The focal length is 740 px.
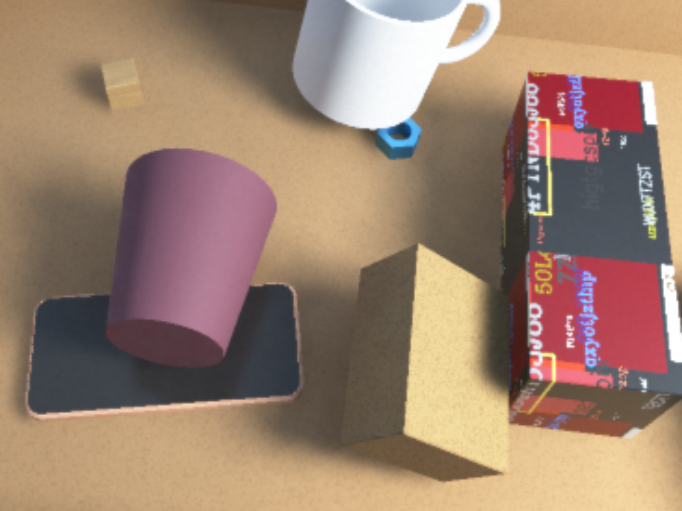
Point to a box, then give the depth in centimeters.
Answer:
(588, 259), 38.2 centimeters

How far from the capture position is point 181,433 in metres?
0.397

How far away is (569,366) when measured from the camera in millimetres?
353

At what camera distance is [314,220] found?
46.9cm

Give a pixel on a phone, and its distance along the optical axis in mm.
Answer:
(138,385), 400 mm

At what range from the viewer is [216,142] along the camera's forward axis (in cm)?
49.5

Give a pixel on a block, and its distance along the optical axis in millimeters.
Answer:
(121,84), 486 millimeters

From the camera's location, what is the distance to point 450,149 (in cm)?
50.3
